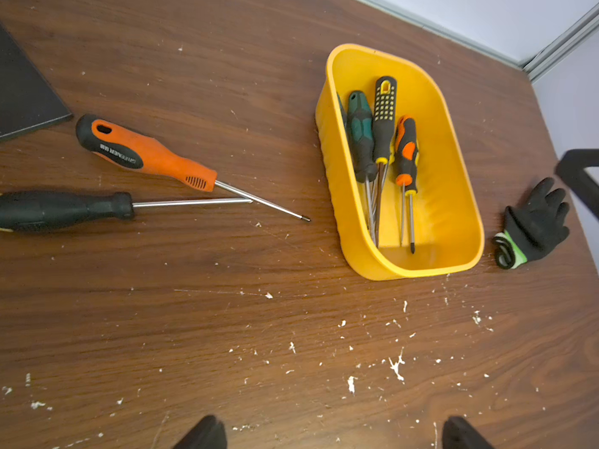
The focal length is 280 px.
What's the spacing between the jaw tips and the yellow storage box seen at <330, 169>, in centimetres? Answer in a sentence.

The distance from the fingertips to the yellow storage box seen at <330, 169> is 25.2 cm.

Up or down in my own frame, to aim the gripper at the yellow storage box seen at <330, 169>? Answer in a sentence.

To aim directly at the yellow storage box seen at <330, 169>, the end effector must shift, in its own frame, up.

